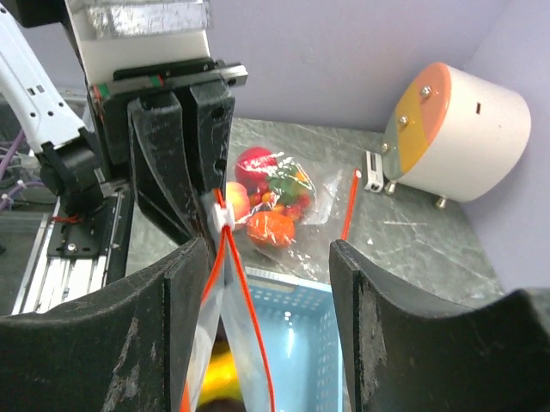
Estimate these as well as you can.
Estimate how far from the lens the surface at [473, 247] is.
Estimated at 71.4 cm.

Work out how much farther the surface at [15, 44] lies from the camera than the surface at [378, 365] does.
About 30.8 cm further away.

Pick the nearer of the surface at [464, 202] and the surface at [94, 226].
I'd say the surface at [94, 226].

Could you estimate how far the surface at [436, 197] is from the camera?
It's roughly 77.5 cm from the lens.

